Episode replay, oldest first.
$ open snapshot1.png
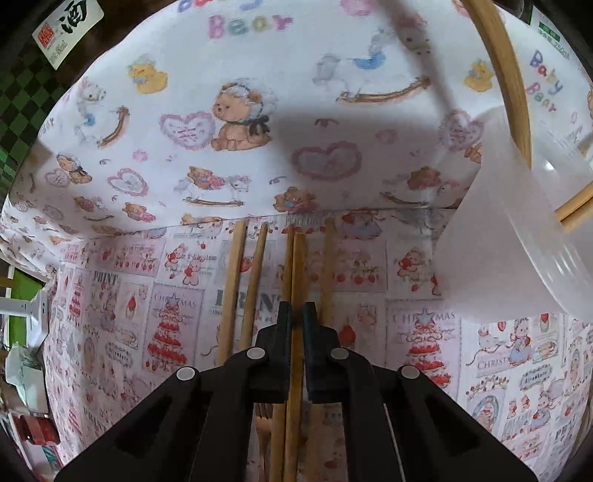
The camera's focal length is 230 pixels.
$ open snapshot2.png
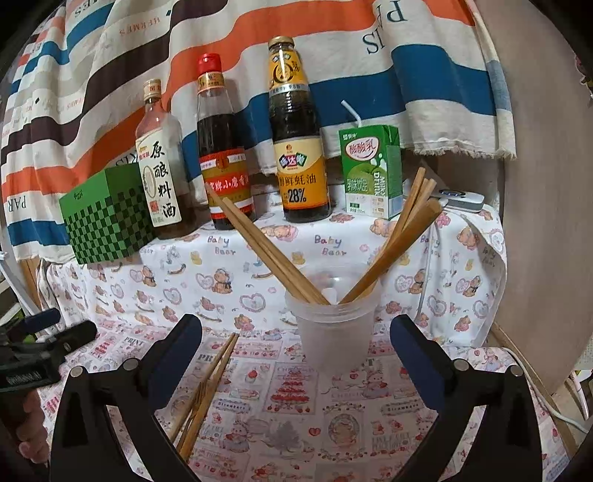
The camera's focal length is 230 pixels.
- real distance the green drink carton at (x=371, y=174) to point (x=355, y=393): 9in.
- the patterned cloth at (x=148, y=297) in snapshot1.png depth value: 6in.
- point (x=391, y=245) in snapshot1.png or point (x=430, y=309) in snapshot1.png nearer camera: Point (x=430, y=309) in snapshot1.png.
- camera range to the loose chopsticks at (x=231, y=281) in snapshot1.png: 6in.
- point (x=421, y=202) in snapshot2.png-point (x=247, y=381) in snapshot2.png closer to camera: Point (x=421, y=202) in snapshot2.png.
